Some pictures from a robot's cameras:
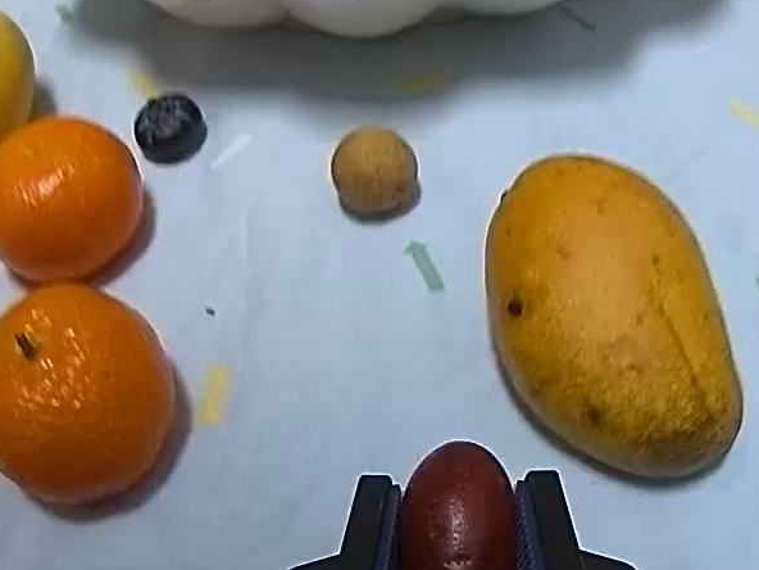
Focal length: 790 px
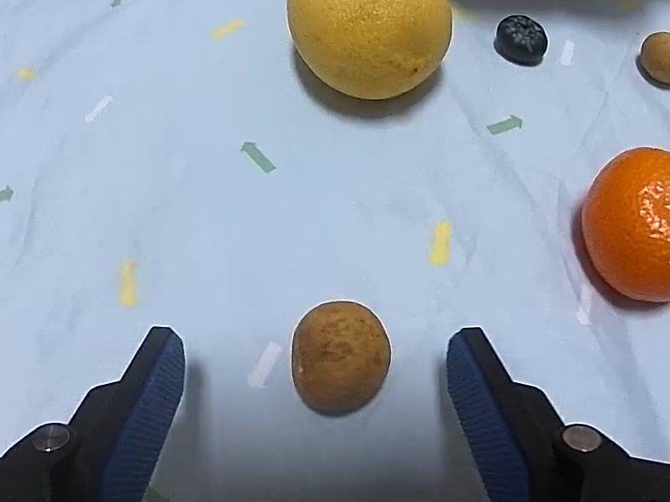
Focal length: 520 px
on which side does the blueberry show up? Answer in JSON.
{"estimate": "right"}

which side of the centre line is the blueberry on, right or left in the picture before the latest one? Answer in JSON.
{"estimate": "left"}

